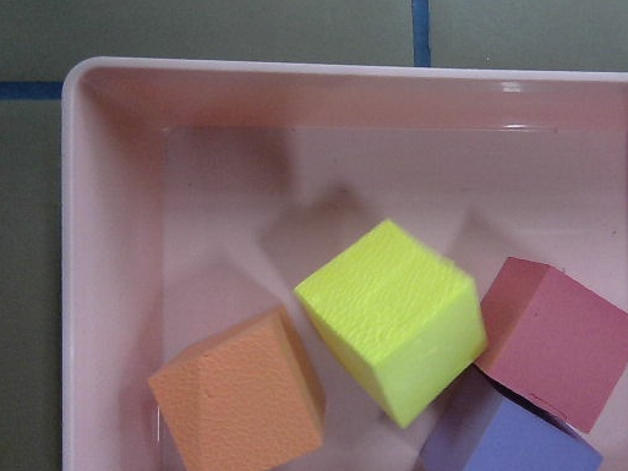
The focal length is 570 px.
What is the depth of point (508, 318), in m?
0.289
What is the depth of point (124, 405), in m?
0.267
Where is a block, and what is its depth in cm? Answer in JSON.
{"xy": [391, 305], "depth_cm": 25.1}
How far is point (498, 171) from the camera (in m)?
0.340
